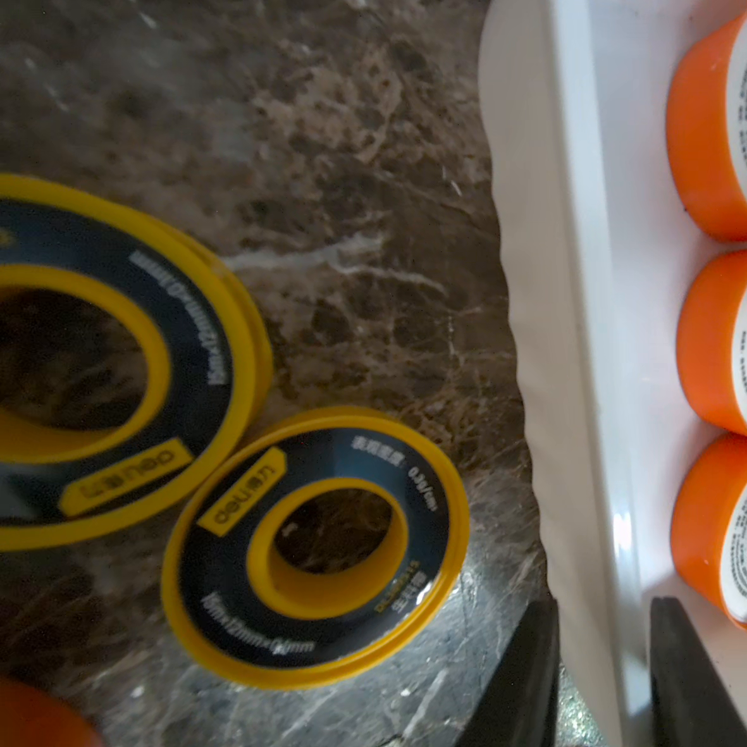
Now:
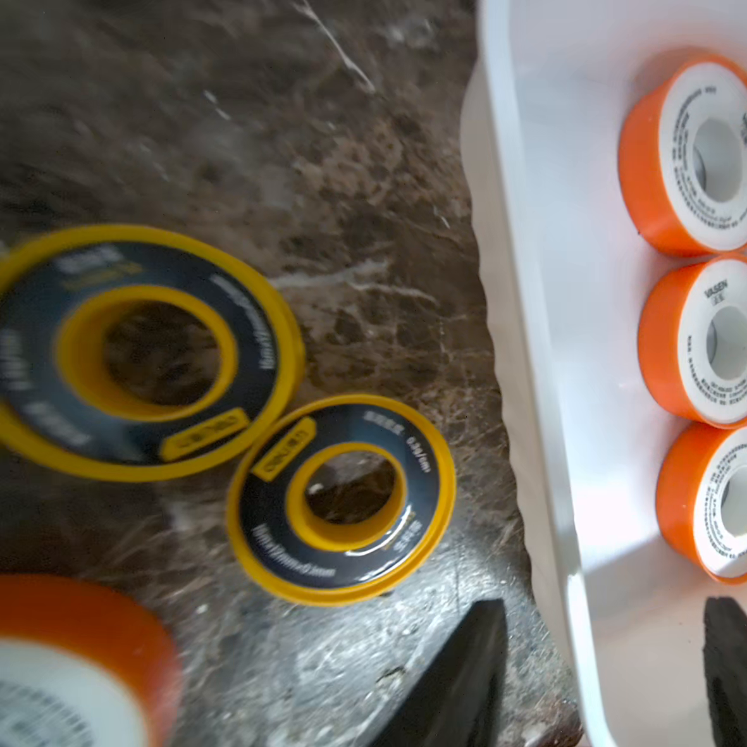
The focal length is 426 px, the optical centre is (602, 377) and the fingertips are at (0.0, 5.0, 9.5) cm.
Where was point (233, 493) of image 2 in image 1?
[171, 555]
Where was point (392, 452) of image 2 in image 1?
[389, 489]
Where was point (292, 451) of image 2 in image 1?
[254, 494]
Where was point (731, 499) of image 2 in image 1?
out of view
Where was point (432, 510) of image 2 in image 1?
[439, 557]
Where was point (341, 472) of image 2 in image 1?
[322, 507]
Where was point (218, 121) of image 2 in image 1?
[142, 30]
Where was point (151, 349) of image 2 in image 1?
[49, 351]
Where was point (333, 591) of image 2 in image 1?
[313, 669]
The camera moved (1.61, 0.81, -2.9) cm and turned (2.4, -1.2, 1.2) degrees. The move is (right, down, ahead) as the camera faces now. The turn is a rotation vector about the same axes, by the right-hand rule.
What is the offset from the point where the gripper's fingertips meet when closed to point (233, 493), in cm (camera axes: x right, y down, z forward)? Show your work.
Same point in image 1: (171, 555)
Lens distortion: small
With the camera's turn undone = (171, 555) rotated by (-2.4, 1.2, -1.2) degrees = (185, 581)
Shift in y = 581 - 493 = 88 px
Pixels from centre = 581 - 377 = 204 px
Depth = (focal length × move down - pixels from centre × move ahead) / shift = (426 × 0.81 - 204 × (-2.9)) / 88 = (345.06 - (-591.6)) / 88 = 936.66 / 88 = 10.6 cm
Right of the camera ≈ -9.2 cm
Down from the camera ≈ 2.7 cm
Offset = (right, down, depth) - fingertips = (-9.2, 2.7, 10.6) - (0.0, 5.0, 9.5) = (-9.2, -2.3, 1.1) cm
Between the fingers? no
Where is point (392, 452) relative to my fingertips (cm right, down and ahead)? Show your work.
Same point in image 1: (389, 489)
Lens distortion: small
With the camera's turn undone = (389, 489) rotated by (-2.4, 1.2, -1.2) degrees = (400, 511)
Shift in y = 511 - 452 = 59 px
Pixels from centre = 511 - 377 = 134 px
Depth = (focal length × move down - pixels from centre × move ahead) / shift = (426 × 0.81 - 134 × (-2.9)) / 59 = (345.06 - (-388.6)) / 59 = 733.66 / 59 = 12.4 cm
Right of the camera ≈ -6.1 cm
Down from the camera ≈ 2.0 cm
Offset = (right, down, depth) - fingertips = (-6.1, 2.0, 12.4) - (0.0, 5.0, 9.5) = (-6.1, -3.0, 2.9) cm
Between the fingers? no
